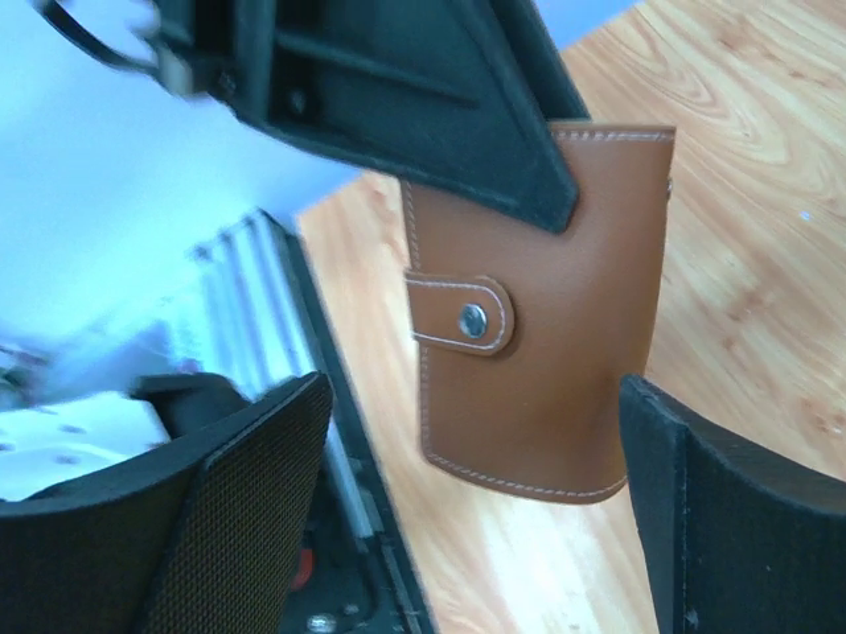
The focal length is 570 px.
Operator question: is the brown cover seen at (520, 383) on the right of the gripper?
yes

